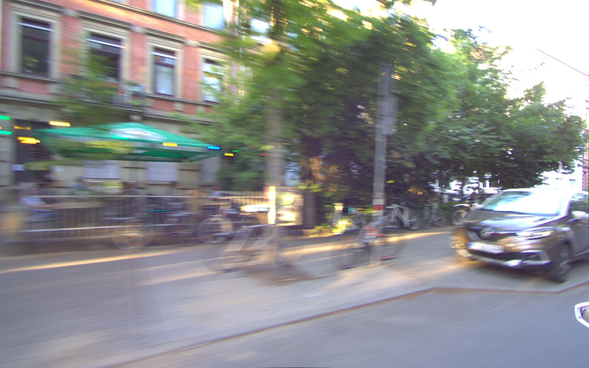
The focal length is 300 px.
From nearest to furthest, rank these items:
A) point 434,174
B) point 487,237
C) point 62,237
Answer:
1. point 487,237
2. point 62,237
3. point 434,174

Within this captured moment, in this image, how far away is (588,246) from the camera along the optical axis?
5912mm

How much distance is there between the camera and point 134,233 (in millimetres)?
6557

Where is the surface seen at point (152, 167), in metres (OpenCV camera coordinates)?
(-6.31, -0.77, 13.18)

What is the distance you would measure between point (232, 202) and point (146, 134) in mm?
2955

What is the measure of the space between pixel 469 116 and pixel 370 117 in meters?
5.29

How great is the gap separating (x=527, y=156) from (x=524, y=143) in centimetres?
65

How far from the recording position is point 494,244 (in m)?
5.21

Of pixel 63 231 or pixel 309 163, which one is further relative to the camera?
pixel 309 163

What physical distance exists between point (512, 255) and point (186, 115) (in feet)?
40.5

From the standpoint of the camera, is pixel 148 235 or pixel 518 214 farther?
pixel 148 235

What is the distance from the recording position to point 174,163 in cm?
1358

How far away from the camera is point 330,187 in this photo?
9316 mm

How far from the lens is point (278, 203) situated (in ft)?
16.7

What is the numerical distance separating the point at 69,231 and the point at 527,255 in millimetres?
9701

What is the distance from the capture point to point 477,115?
36.5ft

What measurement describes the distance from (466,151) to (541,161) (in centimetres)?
783

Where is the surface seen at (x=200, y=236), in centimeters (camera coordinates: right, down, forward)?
(-226, 114, 709)

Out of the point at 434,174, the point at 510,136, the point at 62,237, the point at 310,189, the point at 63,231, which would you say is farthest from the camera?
the point at 510,136

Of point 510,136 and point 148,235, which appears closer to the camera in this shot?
point 148,235

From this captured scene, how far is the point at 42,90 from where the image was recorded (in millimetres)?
11088

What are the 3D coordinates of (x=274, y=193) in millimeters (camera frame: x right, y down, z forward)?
(-375, 126, 5064)

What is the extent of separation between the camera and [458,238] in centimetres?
586
